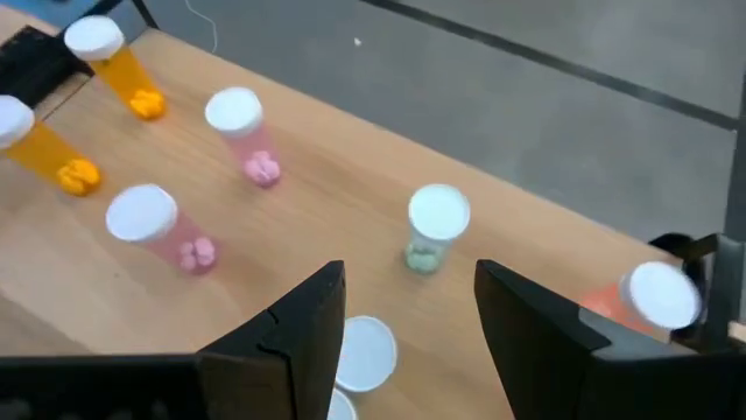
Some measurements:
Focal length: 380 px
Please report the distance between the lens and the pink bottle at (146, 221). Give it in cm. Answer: Roughly 15.6 cm from the viewpoint.
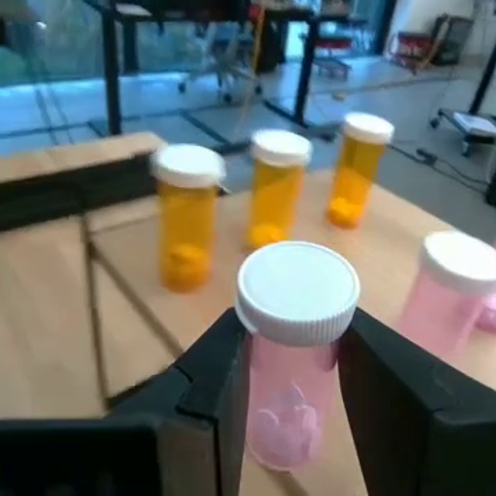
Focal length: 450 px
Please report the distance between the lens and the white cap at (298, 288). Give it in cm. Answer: Roughly 8.9 cm from the viewpoint.
